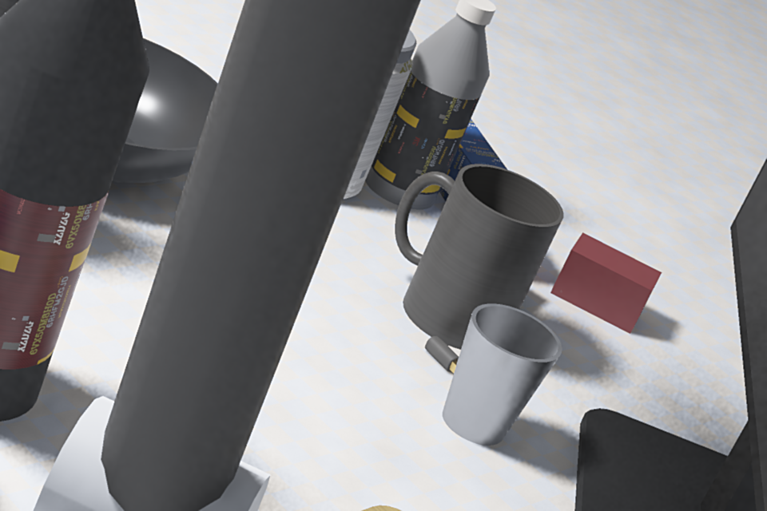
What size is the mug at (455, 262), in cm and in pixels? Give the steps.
Physical span ≈ 13.9 cm
Opposite edges: (423, 332), (501, 167)
Span in the image = √((501 − 423)² + (332 − 167)²) = 183 px
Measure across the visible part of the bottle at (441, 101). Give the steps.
Physical span ≈ 6.0 cm
Opposite edges: (404, 87), (472, 114)
Span in the image = √((472 − 404)² + (114 − 87)²) = 73 px
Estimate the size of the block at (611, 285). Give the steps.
Physical span ≈ 7.2 cm
Opposite edges: (565, 262), (646, 303)
Span in the image = √((646 − 565)² + (303 − 262)²) = 91 px
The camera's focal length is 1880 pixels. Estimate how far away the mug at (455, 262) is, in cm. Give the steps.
Depth = focal length × physical span ÷ span in the image = 1880 × 13.9 ÷ 183 = 142.8 cm
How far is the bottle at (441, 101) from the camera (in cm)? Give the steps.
Depth = focal length × physical span ÷ span in the image = 1880 × 6.0 ÷ 73 = 154.5 cm
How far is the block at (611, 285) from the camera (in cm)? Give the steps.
Depth = focal length × physical span ÷ span in the image = 1880 × 7.2 ÷ 91 = 148.7 cm
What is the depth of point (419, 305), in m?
1.408
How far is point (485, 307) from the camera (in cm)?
130.1
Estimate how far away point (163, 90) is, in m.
1.519
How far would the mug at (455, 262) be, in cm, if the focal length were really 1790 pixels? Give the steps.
Depth = focal length × physical span ÷ span in the image = 1790 × 13.9 ÷ 183 = 136.0 cm
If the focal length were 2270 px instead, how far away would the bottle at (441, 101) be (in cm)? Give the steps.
Depth = focal length × physical span ÷ span in the image = 2270 × 6.0 ÷ 73 = 186.6 cm
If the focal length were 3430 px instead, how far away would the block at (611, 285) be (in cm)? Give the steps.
Depth = focal length × physical span ÷ span in the image = 3430 × 7.2 ÷ 91 = 271.4 cm
